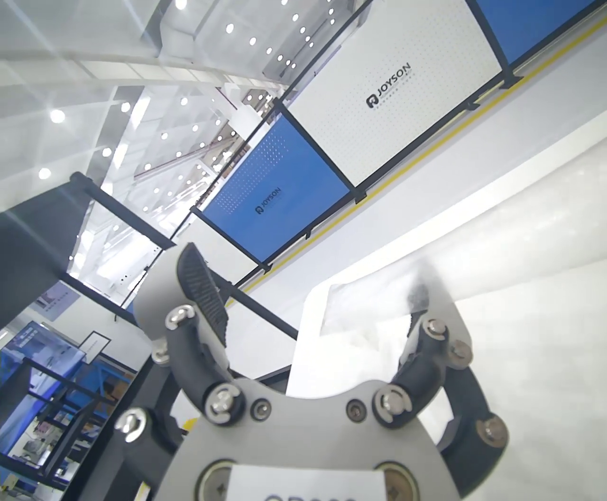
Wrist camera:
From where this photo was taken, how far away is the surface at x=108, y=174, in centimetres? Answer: 395.1
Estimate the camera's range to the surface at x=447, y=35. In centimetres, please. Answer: 148.2
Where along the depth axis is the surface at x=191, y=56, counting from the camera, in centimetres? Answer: 362.2
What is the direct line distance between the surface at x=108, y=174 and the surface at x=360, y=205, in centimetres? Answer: 463.5
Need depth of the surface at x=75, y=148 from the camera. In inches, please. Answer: 135.3
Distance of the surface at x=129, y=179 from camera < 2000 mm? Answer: no
